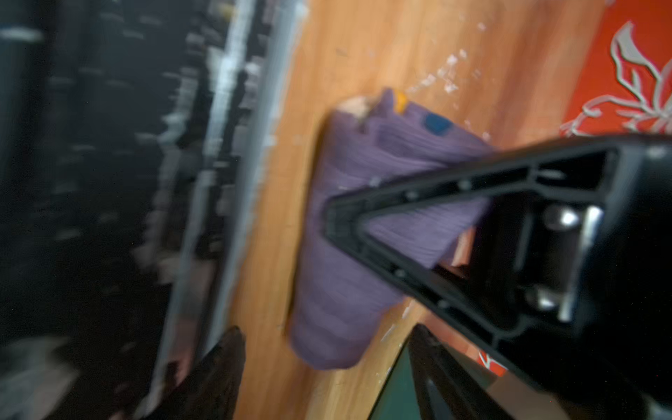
Give the lateral move that would center the gripper on the purple roll.
2.0 centimeters to the right
How much approach distance remains between the fingertips and the purple roll?
1.7 centimeters
For the tool to point directly at the purple roll, does it move up or down in the camera picture?
Up
